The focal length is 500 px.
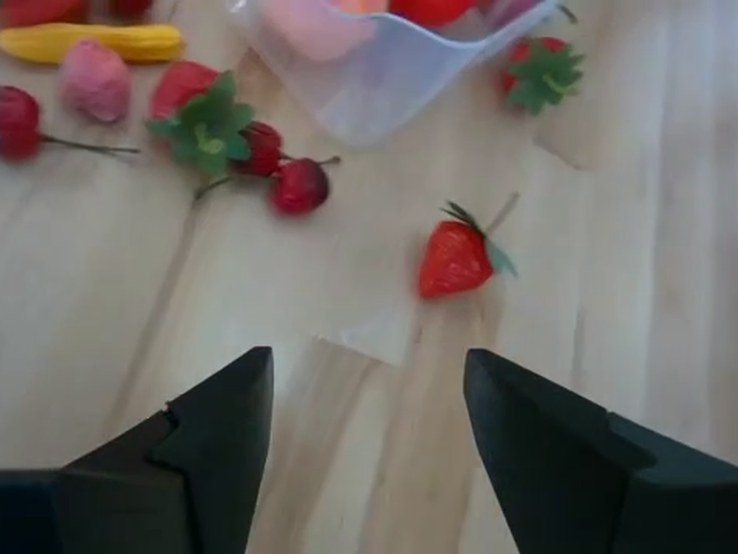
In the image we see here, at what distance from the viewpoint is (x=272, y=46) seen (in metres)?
0.22

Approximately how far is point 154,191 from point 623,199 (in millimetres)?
250

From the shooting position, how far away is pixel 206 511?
63 mm

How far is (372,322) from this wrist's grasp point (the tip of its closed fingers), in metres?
0.10

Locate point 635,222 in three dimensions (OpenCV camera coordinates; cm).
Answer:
(14.9, -3.1, 29.3)

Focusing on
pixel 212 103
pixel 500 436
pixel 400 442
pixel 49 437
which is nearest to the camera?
pixel 500 436

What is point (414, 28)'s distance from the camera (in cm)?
15.4

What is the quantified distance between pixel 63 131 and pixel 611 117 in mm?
292

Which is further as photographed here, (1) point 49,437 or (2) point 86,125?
(2) point 86,125

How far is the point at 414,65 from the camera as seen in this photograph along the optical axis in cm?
17.2

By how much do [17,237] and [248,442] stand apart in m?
0.14

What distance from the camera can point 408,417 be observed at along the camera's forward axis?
20.8 centimetres

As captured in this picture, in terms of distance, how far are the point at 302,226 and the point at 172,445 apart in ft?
0.50

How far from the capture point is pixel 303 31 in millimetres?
193

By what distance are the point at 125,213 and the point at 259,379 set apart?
0.13 meters

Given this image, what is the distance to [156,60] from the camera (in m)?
0.20

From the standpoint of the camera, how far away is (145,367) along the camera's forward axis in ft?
0.56

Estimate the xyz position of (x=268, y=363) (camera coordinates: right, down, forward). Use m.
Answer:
(-0.020, 0.017, 0.097)

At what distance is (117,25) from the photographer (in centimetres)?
19.5

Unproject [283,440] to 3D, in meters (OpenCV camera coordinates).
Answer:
(-0.032, 0.062, 0.185)

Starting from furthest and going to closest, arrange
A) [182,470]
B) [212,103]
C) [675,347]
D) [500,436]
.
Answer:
1. [675,347]
2. [212,103]
3. [500,436]
4. [182,470]

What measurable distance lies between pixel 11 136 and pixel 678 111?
14.56 inches

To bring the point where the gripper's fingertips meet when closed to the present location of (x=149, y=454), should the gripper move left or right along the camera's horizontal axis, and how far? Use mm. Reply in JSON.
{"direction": "left", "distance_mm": 27}

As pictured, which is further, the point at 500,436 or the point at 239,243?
the point at 239,243

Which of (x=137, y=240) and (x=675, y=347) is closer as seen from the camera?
(x=137, y=240)

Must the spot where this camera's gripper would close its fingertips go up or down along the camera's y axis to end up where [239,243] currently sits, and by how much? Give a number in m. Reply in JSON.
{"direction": "up", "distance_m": 0.033}

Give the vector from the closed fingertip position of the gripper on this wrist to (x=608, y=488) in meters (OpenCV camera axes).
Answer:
(0.029, 0.006, -0.046)
